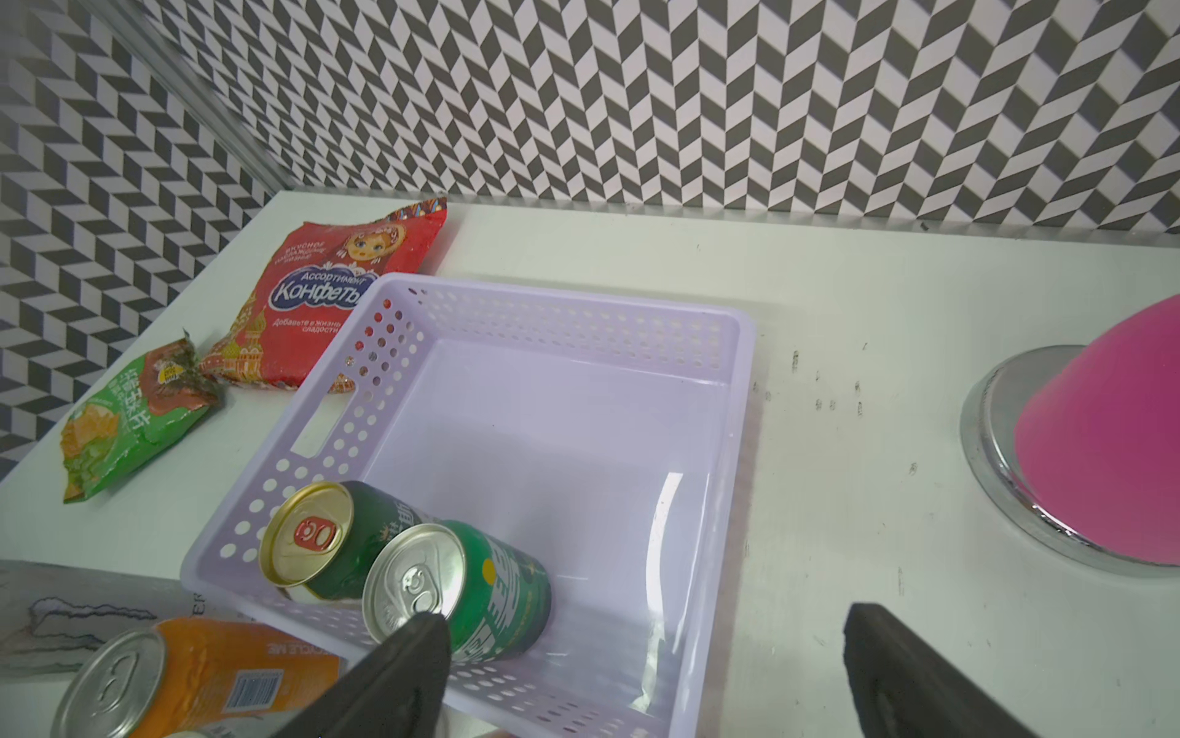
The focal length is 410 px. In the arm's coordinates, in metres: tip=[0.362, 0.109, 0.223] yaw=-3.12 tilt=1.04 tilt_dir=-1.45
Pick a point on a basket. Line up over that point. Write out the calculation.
Basket: pixel (547, 413)
Spot straight below the gripper: (671, 650)
Error right in the image ≈ -0.100 m
Error up in the image ≈ 0.169 m
Image right, in the arm's axes = (cos(yaw), sin(yaw)) = (cos(-3.12), sin(-3.12)) = (-1.000, -0.022)
Image up, in the arm's axes = (-sin(yaw), cos(yaw)) = (0.022, -1.000)
Move = error right × image right + error up × image up = -0.100 × (-1.000, -0.022) + 0.169 × (0.022, -1.000) = (0.104, -0.167) m
Goal = tip + move = (0.362, 0.109) + (0.104, -0.167) = (0.466, -0.058) m
Length of the move = √(0.104² + (-0.167)²) = 0.197 m
Lined up before moving (within 0.02 m)? 0.197 ≥ 0.02, so no
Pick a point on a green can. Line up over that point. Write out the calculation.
Green can: pixel (329, 531)
Spot straight below the gripper: (671, 650)
Error right in the image ≈ -0.182 m
Error up in the image ≈ 0.049 m
Image right, in the arm's axes = (cos(yaw), sin(yaw)) = (cos(-3.12), sin(-3.12)) = (-1.000, -0.022)
Image up, in the arm's axes = (-sin(yaw), cos(yaw)) = (0.022, -1.000)
Move = error right × image right + error up × image up = -0.182 × (-1.000, -0.022) + 0.049 × (0.022, -1.000) = (0.183, -0.045) m
Goal = tip + move = (0.362, 0.109) + (0.183, -0.045) = (0.545, 0.064) m
Length of the move = √(0.183² + (-0.045)²) = 0.188 m
Lined up before moving (within 0.02 m)? 0.188 ≥ 0.02, so no
